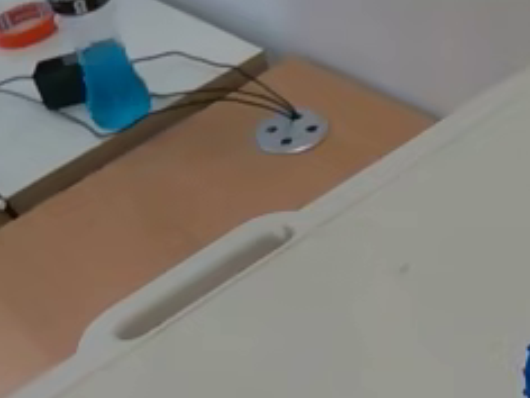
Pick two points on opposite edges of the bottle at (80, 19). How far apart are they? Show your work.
Actual span ~ 5.7 cm
Endpoints: (62, 26), (115, 8)
Span in pixels = sqrt((115 - 62)**2 + (26 - 8)**2) = 56 px
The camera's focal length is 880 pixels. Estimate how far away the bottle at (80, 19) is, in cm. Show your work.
Distance from the camera = focal length * actual span / span in pixels = 880 * 5.7 / 56 = 89.6 cm
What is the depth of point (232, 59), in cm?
100.1
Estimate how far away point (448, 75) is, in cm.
81.9
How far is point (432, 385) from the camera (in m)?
0.359
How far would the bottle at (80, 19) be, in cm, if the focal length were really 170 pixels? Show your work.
Distance from the camera = focal length * actual span / span in pixels = 170 * 5.7 / 56 = 17.3 cm
